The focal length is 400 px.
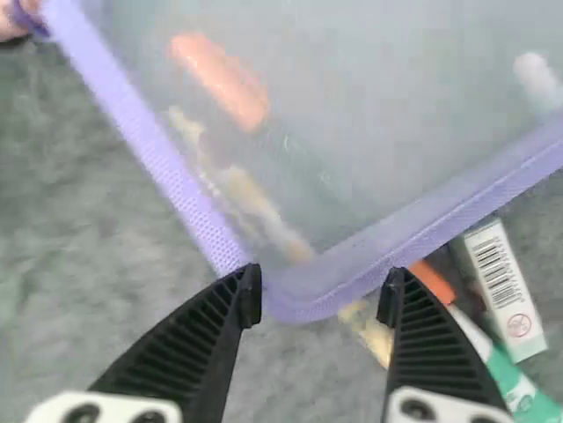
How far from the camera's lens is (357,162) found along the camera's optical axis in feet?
0.513

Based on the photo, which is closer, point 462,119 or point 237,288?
point 237,288

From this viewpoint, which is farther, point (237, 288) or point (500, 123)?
point (500, 123)

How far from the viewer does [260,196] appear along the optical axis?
154mm

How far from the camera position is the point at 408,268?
6.04 inches

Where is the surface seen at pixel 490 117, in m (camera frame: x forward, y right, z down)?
(0.160, 0.080, -0.038)

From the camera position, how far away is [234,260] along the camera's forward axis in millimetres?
141

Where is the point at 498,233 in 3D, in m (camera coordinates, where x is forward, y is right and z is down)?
(0.164, 0.086, 0.009)

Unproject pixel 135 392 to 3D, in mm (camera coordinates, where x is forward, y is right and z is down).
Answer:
(77, -30, 35)

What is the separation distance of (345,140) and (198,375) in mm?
103

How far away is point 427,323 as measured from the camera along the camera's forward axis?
10.1 centimetres

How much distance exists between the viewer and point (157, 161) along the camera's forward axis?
138 mm

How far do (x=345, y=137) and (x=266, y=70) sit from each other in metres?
0.039

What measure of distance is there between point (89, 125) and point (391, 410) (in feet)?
0.439

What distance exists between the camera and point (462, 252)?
0.542ft

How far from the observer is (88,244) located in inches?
5.89

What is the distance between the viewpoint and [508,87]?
0.520 ft

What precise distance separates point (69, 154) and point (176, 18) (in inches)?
2.45

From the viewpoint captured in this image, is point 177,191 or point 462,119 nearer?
point 177,191

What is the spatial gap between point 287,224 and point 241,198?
0.021 metres

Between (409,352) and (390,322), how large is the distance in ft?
0.080
